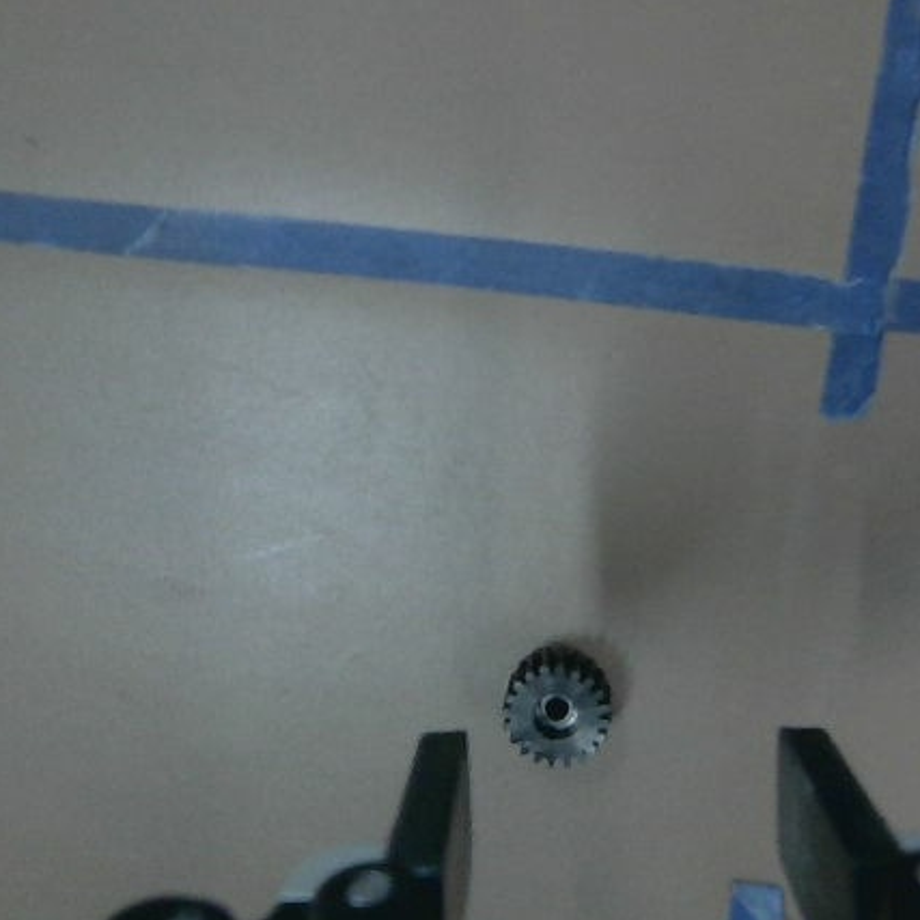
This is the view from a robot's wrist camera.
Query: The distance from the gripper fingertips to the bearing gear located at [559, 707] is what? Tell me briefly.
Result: The bearing gear located at [559, 707] is located 0.044 metres from the end effector's fingertips.
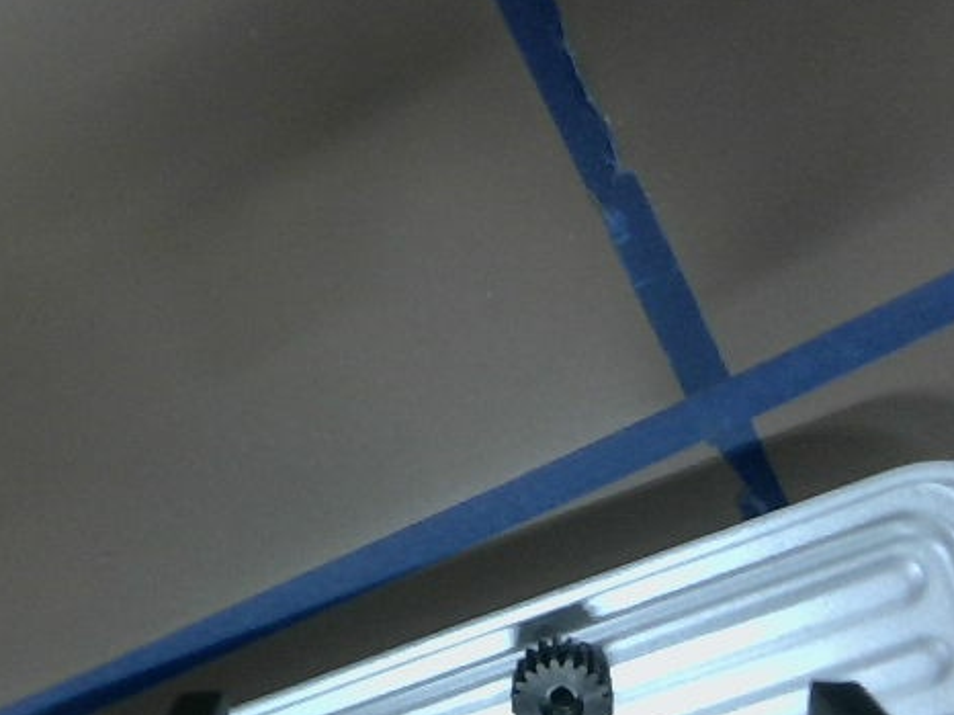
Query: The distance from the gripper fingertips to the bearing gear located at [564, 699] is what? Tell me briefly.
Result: The bearing gear located at [564, 699] is located 0.048 metres from the end effector's fingertips.
